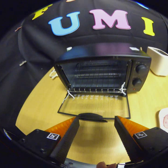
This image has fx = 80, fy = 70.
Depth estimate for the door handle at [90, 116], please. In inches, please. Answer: 10.7 inches
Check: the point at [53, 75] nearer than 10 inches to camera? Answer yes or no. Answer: no
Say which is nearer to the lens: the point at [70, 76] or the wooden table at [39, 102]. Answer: the point at [70, 76]
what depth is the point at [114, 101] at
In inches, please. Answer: 11.7 inches
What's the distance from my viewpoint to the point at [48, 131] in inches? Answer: 3.2 inches
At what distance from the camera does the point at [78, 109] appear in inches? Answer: 12.8 inches
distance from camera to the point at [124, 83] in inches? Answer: 10.5 inches
